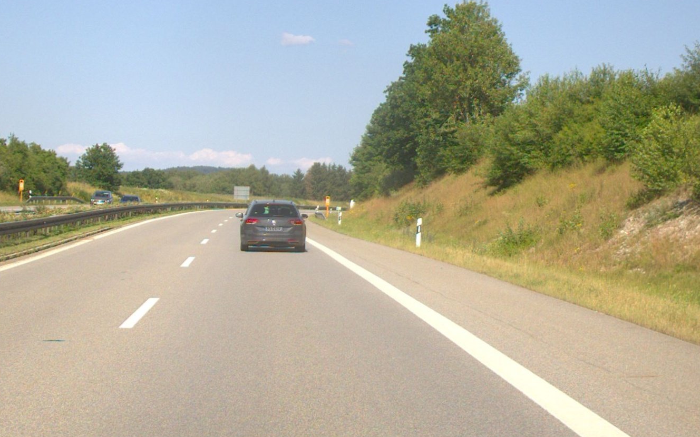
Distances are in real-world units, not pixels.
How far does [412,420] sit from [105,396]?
2.64 metres

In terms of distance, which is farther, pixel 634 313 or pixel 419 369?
pixel 634 313

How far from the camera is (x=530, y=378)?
49.1 ft

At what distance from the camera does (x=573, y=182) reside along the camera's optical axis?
68.9m

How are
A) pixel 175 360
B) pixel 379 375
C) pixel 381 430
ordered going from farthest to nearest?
pixel 175 360, pixel 379 375, pixel 381 430

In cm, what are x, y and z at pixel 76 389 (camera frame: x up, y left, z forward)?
(-132, 212, 1394)

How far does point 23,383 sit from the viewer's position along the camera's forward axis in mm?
14334

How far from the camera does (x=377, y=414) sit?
40.8 feet

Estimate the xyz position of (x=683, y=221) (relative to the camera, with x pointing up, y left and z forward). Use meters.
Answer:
(-0.09, -8.16, 44.47)

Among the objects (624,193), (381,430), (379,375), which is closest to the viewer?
(381,430)

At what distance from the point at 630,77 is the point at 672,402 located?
6367 centimetres

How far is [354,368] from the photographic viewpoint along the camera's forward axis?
15.8m

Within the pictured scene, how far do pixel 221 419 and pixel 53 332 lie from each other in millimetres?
7483

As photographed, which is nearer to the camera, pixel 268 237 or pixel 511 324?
pixel 511 324

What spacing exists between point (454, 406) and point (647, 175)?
45.0m

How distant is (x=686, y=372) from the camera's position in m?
15.6

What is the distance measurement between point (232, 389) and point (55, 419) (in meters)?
2.21

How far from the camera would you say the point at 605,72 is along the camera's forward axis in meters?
79.7

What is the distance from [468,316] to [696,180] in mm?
28021

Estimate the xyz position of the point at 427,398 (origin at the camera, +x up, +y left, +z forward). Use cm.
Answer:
(-134, -58, 1359)

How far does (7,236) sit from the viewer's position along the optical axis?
1799 inches

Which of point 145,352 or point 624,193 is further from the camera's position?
point 624,193

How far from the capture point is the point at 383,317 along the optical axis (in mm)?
22256
